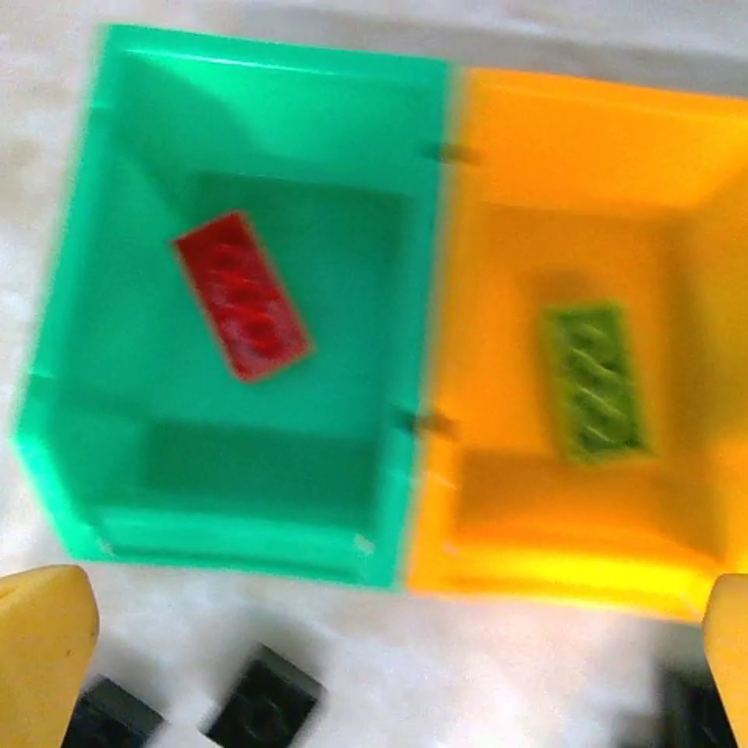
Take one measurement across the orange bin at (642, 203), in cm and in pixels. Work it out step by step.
True size ≈ 18.0 cm
Endpoints: (608, 602), (661, 91)
Apparent size = √((661 − 608)² + (602 − 91)²) = 514 px
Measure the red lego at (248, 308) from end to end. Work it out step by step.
True size ≈ 6.7 cm
Endpoints: (207, 225), (279, 369)
Apparent size = √((279 − 207)² + (369 − 225)²) = 161 px
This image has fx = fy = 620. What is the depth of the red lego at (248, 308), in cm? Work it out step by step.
Distance from the camera = focal length × true size / apparent size = 620 × 6.7 / 161 = 25.8 cm
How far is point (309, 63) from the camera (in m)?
0.204
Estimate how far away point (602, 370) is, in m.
0.243
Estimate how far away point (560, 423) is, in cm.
24.3
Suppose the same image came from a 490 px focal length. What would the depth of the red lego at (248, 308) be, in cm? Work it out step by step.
Distance from the camera = focal length × true size / apparent size = 490 × 6.7 / 161 = 20.4 cm
